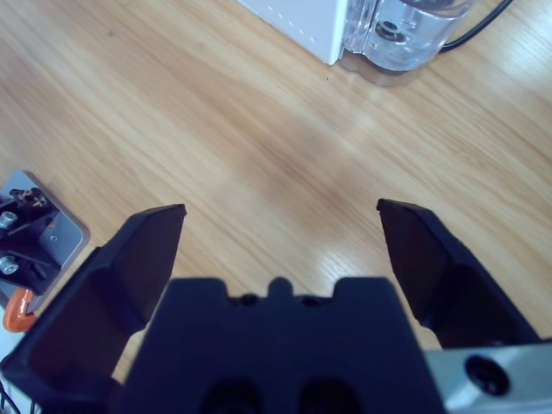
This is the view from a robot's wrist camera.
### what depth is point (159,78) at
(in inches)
10.4

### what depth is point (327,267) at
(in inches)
9.1

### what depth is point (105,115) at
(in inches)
10.6

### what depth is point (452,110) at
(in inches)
8.9

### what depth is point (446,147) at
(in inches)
8.9

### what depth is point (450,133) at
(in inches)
8.9

